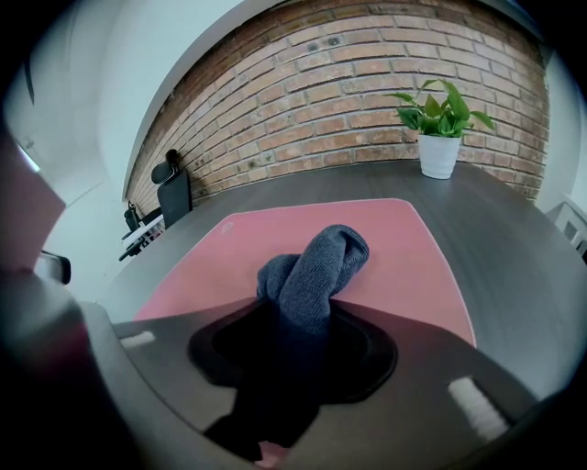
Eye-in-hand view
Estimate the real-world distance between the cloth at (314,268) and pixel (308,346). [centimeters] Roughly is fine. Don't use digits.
Five centimetres.
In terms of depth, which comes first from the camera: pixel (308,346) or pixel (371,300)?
Pixel (308,346).
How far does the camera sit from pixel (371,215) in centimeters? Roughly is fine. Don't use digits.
Nineteen centimetres.
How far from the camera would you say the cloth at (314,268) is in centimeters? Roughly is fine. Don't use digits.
Nine centimetres.
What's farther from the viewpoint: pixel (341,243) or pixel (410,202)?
Pixel (410,202).
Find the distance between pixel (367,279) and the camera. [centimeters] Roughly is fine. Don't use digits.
Eleven centimetres.
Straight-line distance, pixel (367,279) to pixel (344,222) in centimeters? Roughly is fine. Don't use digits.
Ten centimetres.
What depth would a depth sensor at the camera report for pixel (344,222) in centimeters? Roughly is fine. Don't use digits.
Nineteen centimetres.
